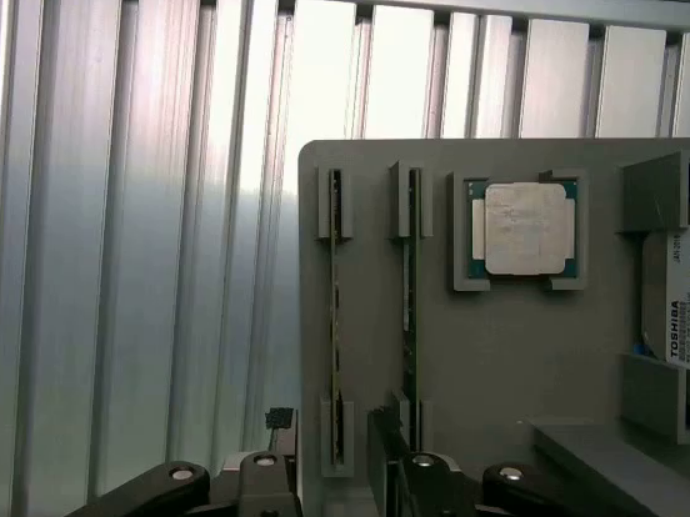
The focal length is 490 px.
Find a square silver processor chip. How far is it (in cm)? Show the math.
Pixel: (530, 215)
Edge pixels: (529, 182), (529, 274)
Size in the image = 274 - 182 = 92 px
True size ≈ 4.3 cm
Depth = focal length * true size / size in the image = 490 * 4.3 / 92 = 22.9 cm
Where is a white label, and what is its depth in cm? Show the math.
Pixel: (685, 245)
Edge pixels: (685, 230), (685, 366)
Size in the image = 366 - 230 = 136 px
True size ≈ 5.9 cm
Depth = focal length * true size / size in the image = 490 * 5.9 / 136 = 21.3 cm
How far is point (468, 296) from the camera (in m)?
0.244
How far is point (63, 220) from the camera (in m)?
0.251
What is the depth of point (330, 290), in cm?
24.2
